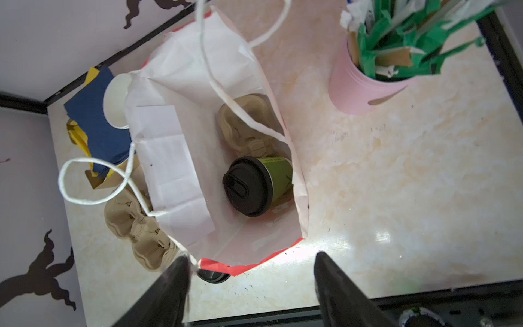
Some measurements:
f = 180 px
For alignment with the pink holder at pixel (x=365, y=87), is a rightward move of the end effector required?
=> yes
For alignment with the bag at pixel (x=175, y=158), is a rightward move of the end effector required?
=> no
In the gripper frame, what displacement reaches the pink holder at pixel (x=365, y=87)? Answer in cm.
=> right: 14.9 centimetres, up: 5.3 centimetres, forward: 18.7 centimetres
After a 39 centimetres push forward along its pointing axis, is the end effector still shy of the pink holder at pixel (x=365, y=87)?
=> no
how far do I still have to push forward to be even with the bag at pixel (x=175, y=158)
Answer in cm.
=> 12.8 centimetres
